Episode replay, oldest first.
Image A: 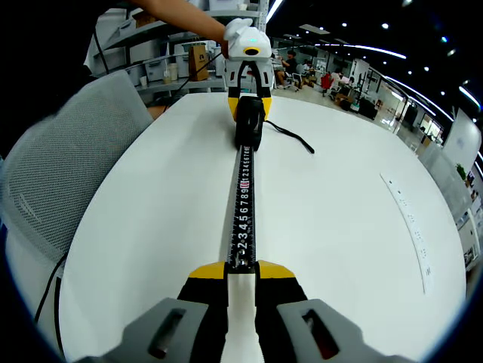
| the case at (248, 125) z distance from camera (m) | 0.251 |
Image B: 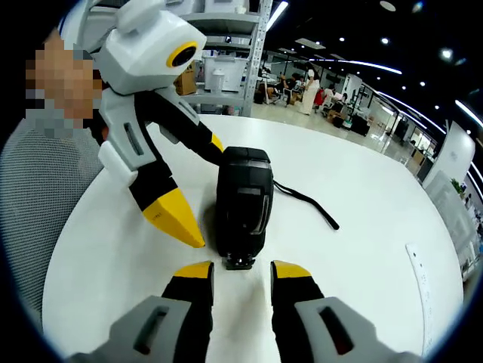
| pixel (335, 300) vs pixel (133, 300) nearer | pixel (335, 300) |
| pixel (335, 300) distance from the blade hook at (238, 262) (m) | 0.096 |
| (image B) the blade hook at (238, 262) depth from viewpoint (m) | 0.134 |
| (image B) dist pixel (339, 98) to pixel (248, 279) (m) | 5.871 |
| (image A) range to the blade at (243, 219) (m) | 0.153 |
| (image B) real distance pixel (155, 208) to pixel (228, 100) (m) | 0.952 |
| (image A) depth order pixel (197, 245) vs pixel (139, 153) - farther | pixel (139, 153) |
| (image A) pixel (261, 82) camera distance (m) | 0.266 |
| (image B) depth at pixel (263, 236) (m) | 0.139 |
